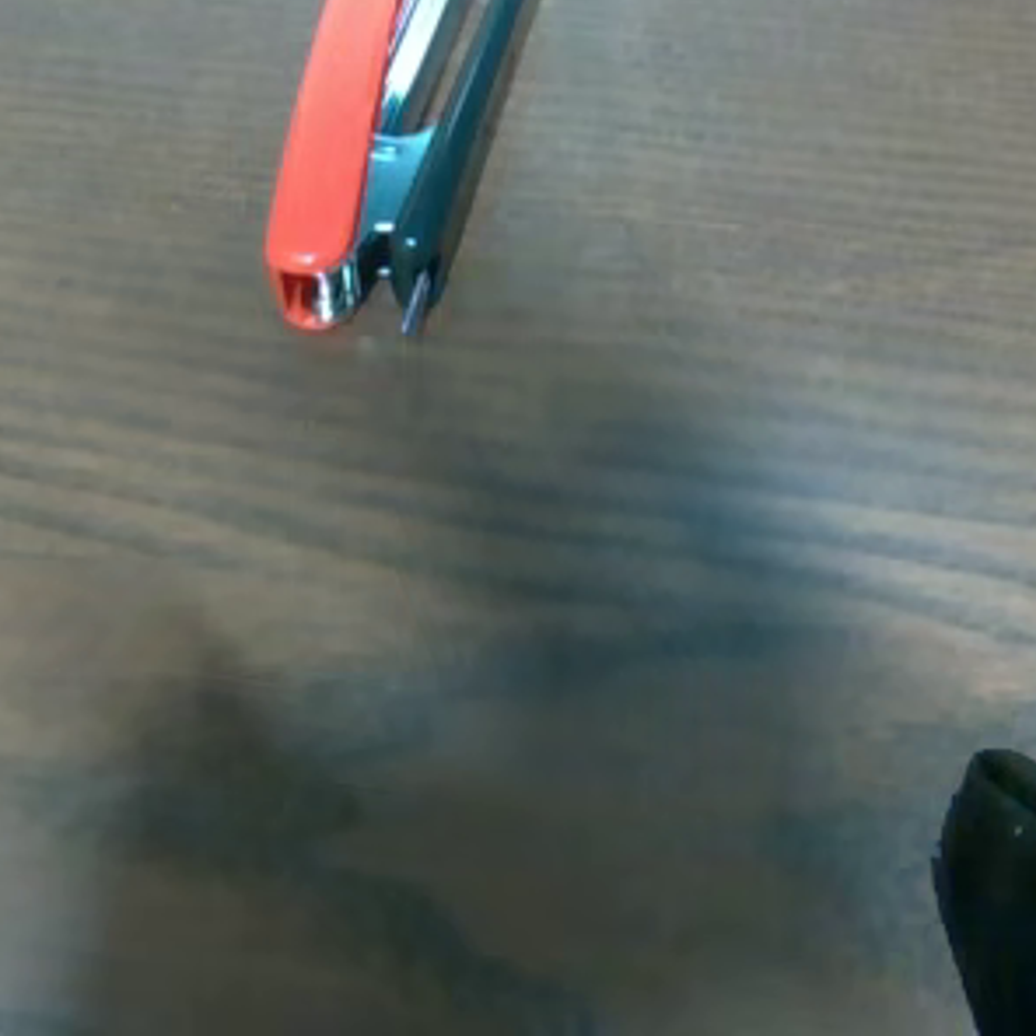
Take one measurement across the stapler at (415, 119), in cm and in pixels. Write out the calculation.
True size ≈ 3.6 cm
Edge pixels: (303, 84), (483, 140)
Size in pixels = √((483 - 303)² + (140 - 84)²) = 189 px
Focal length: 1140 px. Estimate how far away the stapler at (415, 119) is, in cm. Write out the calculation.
Distance from the camera = focal length × true size / size in pixels = 1140 × 3.6 / 189 = 21.7 cm
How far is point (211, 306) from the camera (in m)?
0.214
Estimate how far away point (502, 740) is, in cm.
17.4
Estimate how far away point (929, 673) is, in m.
0.175
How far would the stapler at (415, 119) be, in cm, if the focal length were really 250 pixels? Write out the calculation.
Distance from the camera = focal length × true size / size in pixels = 250 × 3.6 / 189 = 4.8 cm
